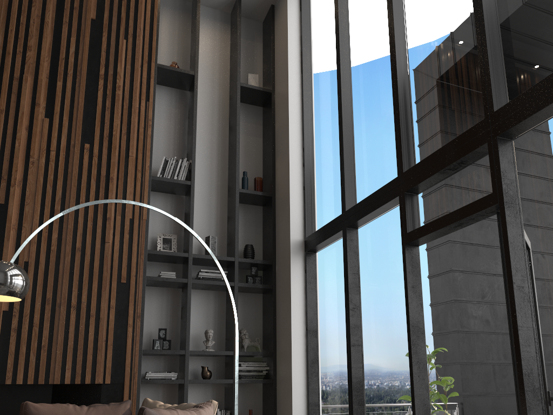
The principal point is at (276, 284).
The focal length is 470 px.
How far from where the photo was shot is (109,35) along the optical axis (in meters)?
5.01

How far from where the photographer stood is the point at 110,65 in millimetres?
4948

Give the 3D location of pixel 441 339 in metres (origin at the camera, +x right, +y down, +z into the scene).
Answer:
(2.31, 0.76, 6.61)

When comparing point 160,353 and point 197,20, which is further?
point 197,20

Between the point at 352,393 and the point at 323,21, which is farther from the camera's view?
the point at 323,21

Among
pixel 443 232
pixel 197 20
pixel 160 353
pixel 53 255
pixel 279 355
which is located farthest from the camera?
pixel 197 20

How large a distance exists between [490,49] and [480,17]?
0.24 meters

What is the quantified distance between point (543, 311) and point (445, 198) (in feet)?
3.50

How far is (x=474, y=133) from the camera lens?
2.84 m

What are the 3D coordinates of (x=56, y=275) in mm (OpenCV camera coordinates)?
(-2032, -85, 4365)

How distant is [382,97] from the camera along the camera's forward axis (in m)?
4.02

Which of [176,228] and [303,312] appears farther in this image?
[176,228]

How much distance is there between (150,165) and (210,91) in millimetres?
1478

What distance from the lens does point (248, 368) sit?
5075mm

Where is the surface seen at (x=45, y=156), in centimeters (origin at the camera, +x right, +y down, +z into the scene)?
(-221, -123, 453)

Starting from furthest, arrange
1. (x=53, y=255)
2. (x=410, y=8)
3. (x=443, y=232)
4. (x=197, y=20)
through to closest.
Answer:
(x=197, y=20) > (x=53, y=255) > (x=410, y=8) > (x=443, y=232)

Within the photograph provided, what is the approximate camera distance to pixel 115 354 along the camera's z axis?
4.42 meters

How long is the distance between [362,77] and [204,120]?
2.18 meters

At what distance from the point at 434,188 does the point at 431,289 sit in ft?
12.5

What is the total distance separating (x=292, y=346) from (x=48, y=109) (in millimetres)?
3352

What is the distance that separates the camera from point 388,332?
3710 mm

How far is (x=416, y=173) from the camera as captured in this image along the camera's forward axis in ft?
11.0

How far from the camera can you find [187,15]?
5953mm
